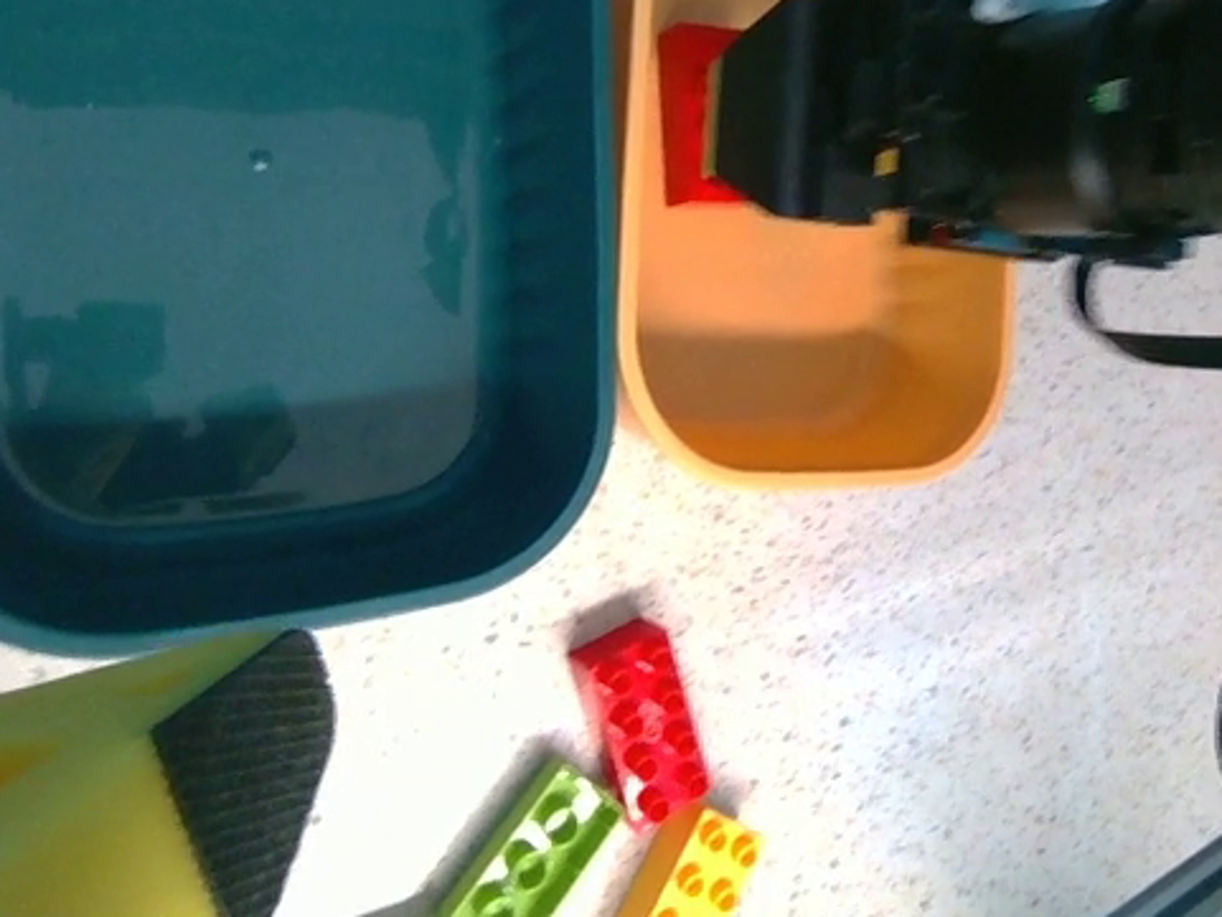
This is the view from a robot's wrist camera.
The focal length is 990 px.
<question>distance camera the orange-yellow bin at (x=811, y=400)
Round it. Tell me briefly.</question>
<answer>The depth of the orange-yellow bin at (x=811, y=400) is 0.40 m.</answer>
<question>In this image, is the red lego at (x=641, y=717) narrower than 0.02 m? Yes or no?</question>
<answer>No.</answer>
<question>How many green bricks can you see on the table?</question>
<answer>There is one green brick on the table.</answer>
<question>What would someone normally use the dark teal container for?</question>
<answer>It's normally used for holding or storing loose items.</answer>
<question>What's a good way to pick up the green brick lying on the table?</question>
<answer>Grip it gently across its two long sides so it doesn't twist or slip.</answer>
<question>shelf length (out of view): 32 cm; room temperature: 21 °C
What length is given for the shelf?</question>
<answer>32 cm</answer>
<question>Could you tell me how long the red lego at (x=641, y=717) is in the real world? Round it. Use a full sentence.</question>
<answer>The longest measurement of the red lego at (x=641, y=717) is around 0.07 m.</answer>
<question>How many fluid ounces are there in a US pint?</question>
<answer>16 fluid ounces</answer>
